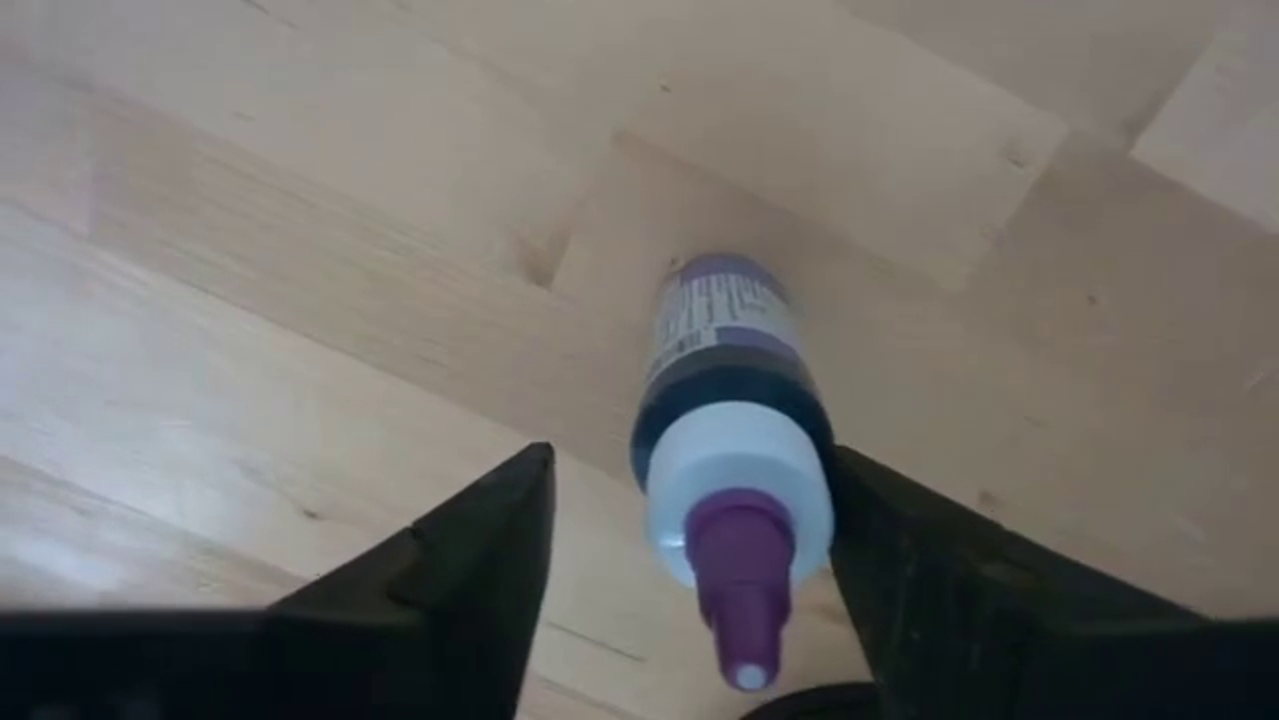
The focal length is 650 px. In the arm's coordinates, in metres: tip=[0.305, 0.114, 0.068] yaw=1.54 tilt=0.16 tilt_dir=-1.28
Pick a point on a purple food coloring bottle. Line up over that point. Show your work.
Purple food coloring bottle: pixel (730, 401)
Spot straight below the gripper: (702, 472)
Offset right in the picture ≈ 0.005 m
Offset up in the picture ≈ 0.016 m
Picture right, in the arm's axes = (cos(yaw), sin(yaw)) = (cos(1.54), sin(1.54)) = (0.031, 1.000)
Picture up, in the arm's axes = (-sin(yaw), cos(yaw)) = (-1.000, 0.031)
Move = offset right * picture right + offset up * picture up = 0.005 * (0.031, 1.000) + 0.016 * (-1.000, 0.031) = (-0.016, 0.005) m
Goal = tip + move = (0.305, 0.114) + (-0.016, 0.005) = (0.289, 0.119) m
Distance to move = sqrt((-0.016)^2 + 0.005^2) = 0.017 m
Lined up before moving (within 0.02 m)? 0.017 < 0.02, so yes
